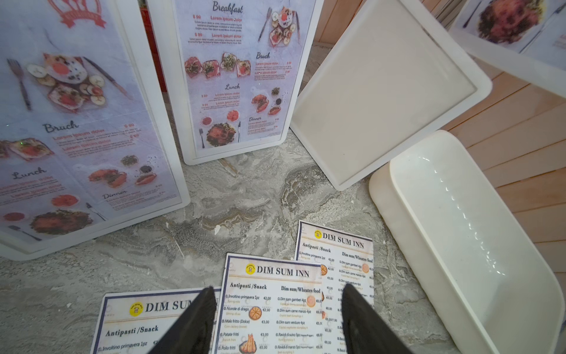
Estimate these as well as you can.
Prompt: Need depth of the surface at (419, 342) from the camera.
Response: roughly 12.0 inches

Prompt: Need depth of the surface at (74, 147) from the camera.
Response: roughly 5.7 inches

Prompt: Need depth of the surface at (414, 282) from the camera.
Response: roughly 13.4 inches

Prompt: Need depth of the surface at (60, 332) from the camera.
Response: roughly 7.6 inches

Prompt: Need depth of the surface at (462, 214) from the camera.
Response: roughly 16.9 inches

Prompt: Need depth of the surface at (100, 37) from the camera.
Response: roughly 4.4 inches

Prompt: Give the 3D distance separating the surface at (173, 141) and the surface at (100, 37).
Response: roughly 3.3 inches

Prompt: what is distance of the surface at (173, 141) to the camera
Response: roughly 7.2 inches

